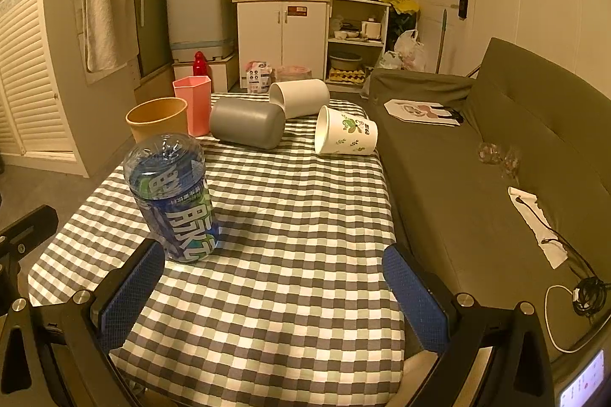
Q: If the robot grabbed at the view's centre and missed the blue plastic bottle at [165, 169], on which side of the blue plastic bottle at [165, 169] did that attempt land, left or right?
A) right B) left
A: A) right
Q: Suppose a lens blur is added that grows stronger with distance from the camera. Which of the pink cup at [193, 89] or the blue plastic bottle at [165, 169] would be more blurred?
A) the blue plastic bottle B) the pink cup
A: B) the pink cup
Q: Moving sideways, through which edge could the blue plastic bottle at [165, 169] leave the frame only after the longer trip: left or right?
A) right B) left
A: A) right
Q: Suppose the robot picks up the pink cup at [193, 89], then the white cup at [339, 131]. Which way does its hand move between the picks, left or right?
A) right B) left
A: A) right
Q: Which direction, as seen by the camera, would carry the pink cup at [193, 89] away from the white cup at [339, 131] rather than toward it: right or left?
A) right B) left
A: B) left
